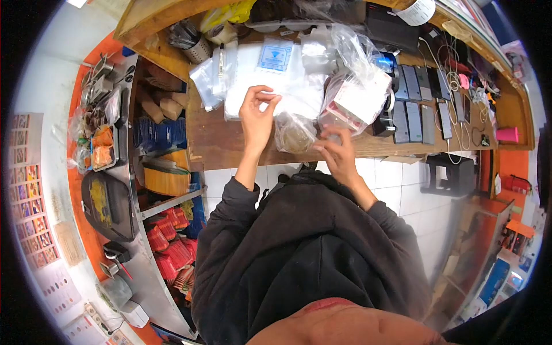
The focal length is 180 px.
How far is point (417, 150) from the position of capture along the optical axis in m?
0.559

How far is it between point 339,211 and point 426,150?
0.578m

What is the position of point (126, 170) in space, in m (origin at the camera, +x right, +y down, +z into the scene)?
(-0.725, 0.009, 0.596)

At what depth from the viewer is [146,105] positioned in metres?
1.113

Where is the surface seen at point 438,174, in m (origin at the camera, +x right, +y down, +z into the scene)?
(1.791, 0.073, 1.406)

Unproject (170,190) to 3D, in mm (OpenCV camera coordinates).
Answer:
(-841, 173, 1158)

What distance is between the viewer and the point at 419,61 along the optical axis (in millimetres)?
519

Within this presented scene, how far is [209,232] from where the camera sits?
0.328m

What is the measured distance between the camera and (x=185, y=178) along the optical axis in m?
1.214

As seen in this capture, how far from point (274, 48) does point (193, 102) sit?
1.190 feet

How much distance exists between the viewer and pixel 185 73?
22.34 inches

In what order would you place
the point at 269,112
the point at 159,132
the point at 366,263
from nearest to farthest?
the point at 366,263
the point at 269,112
the point at 159,132

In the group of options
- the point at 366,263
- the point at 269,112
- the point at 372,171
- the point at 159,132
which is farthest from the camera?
the point at 372,171

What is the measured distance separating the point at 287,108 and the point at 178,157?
41.17 inches

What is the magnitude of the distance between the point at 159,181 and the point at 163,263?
628 mm

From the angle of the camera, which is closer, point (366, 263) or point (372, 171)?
point (366, 263)

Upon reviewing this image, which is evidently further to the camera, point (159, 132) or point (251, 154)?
point (159, 132)

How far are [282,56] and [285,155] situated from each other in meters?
0.354

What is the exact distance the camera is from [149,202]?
1340 mm

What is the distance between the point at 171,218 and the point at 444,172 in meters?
2.751

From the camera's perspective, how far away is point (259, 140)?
13.37 inches

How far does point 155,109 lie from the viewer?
1113 millimetres

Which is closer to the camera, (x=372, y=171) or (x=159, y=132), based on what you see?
(x=159, y=132)
